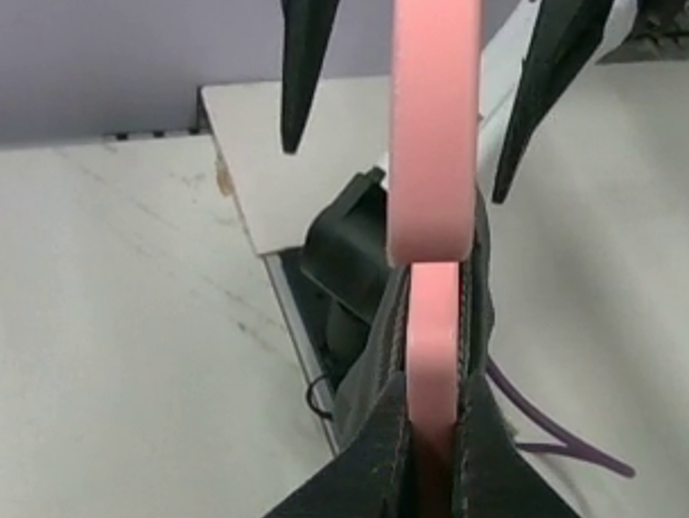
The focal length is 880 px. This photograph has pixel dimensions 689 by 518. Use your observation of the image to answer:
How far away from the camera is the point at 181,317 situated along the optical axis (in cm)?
64.2

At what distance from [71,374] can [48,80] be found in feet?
0.880

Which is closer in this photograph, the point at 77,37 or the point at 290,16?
the point at 290,16

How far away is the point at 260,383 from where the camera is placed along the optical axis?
2.013 feet

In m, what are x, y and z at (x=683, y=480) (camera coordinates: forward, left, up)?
(0.598, -0.242, -0.159)

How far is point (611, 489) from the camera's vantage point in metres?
0.586

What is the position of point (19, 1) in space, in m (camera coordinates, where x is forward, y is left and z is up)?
(0.692, 0.235, 0.188)

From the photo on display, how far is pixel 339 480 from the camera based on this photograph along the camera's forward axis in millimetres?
97

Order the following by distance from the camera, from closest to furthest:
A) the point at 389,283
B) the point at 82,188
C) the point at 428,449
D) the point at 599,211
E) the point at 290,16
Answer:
the point at 428,449
the point at 290,16
the point at 389,283
the point at 82,188
the point at 599,211

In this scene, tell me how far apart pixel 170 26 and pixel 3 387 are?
0.320 meters

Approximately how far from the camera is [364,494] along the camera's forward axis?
0.295ft

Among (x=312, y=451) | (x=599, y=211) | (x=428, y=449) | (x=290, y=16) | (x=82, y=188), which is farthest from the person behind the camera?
(x=599, y=211)

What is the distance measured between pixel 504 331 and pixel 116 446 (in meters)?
0.287

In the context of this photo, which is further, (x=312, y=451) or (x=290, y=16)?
(x=312, y=451)

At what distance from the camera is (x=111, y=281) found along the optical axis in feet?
2.150

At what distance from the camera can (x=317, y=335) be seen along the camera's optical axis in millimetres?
641

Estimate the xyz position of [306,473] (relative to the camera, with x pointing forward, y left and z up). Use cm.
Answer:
(57.0, 2.3, -13.8)

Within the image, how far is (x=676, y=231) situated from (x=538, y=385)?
243 mm

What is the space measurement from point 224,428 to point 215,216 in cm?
19.1

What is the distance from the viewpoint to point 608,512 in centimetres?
57.2

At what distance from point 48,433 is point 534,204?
1.415 feet

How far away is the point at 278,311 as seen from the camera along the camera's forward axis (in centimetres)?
65.8
